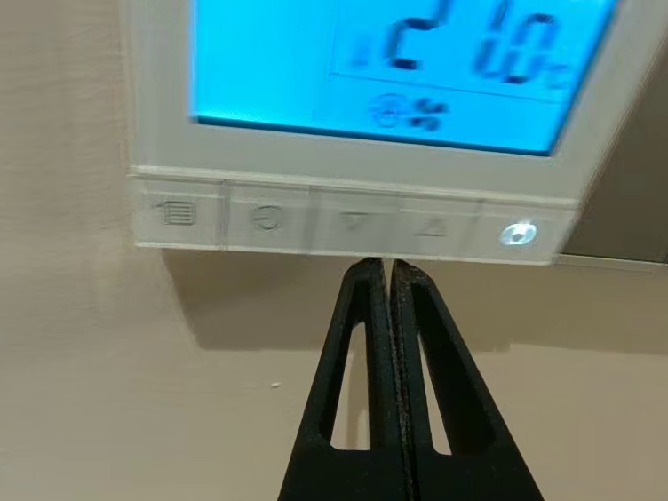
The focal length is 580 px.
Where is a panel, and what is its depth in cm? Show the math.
Position in the image: (384, 158)
Endpoints: (134, 116), (625, 116)
Apparent span = 625 - 134 = 491 px
Physical span ≈ 8.9 cm
Depth = focal length · physical span / apparent span = 580 · 8.9 / 491 = 10.5 cm
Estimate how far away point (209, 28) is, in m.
0.088
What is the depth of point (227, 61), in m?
0.091
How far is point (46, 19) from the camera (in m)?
0.096
